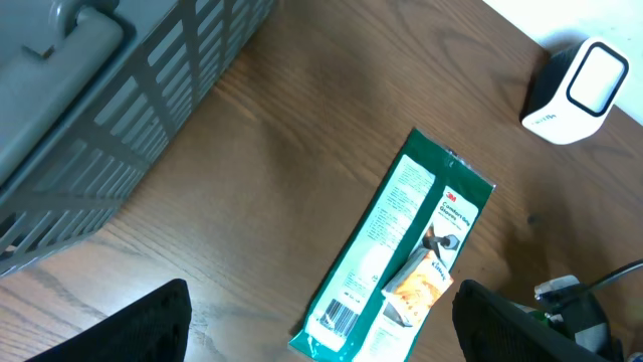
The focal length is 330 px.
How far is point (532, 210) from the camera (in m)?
0.472
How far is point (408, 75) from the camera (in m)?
0.439
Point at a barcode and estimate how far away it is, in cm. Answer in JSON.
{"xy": [338, 320], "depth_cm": 36.0}
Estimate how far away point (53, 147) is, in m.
0.121
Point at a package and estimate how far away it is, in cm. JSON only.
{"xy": [420, 215], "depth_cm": 40.5}
